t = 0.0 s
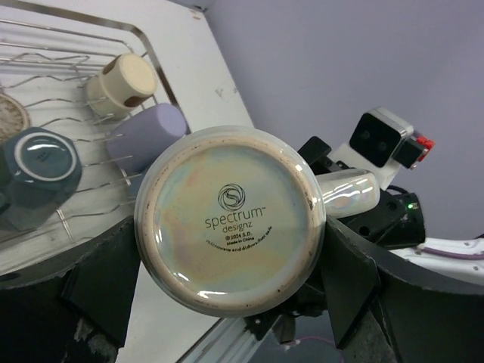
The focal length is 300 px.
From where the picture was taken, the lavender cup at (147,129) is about 16 inches away.
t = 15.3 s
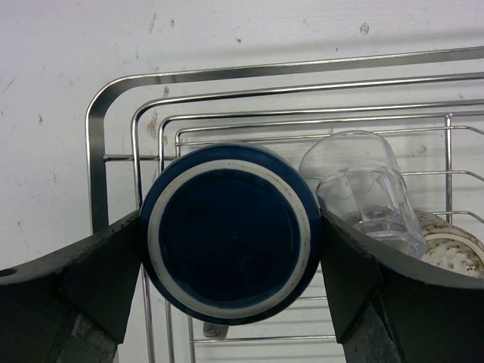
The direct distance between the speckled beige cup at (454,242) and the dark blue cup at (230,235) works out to 5 inches.
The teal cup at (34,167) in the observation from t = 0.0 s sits 10 inches from the camera.
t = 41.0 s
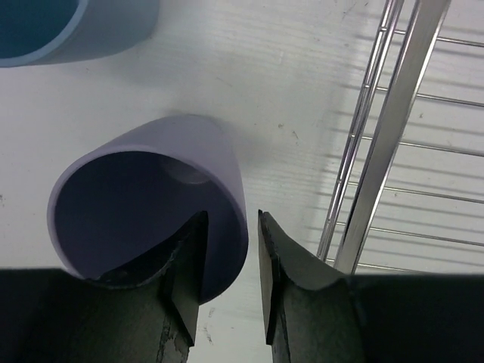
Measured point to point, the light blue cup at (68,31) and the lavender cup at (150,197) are 4 inches apart.
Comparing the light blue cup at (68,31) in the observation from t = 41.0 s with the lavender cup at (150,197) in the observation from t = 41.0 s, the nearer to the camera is the light blue cup.
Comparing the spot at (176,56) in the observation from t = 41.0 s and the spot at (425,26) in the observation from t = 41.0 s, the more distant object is the spot at (176,56) in the observation from t = 41.0 s.
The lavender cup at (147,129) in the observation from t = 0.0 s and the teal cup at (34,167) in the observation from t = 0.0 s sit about 6 inches from each other.
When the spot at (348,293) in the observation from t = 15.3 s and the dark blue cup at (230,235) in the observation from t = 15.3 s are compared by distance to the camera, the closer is the spot at (348,293) in the observation from t = 15.3 s.
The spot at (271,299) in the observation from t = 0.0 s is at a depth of 5 inches.
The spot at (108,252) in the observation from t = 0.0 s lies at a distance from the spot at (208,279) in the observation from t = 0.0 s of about 2 inches.
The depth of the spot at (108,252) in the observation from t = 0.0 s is 4 inches.
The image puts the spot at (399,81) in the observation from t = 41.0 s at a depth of 4 inches.
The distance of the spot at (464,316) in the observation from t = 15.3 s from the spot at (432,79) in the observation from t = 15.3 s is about 9 inches.
